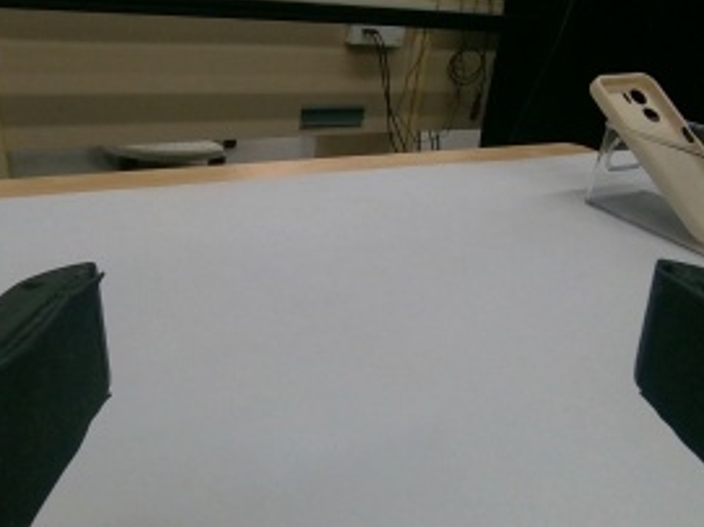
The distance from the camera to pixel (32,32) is 119.5 centimeters.
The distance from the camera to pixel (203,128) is 150.3 centimeters.
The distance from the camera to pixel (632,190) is 50.3 centimeters.
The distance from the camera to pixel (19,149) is 130.8 centimeters.
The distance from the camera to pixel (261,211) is 42.2 centimeters.
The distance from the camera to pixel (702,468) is 24.2 centimeters.
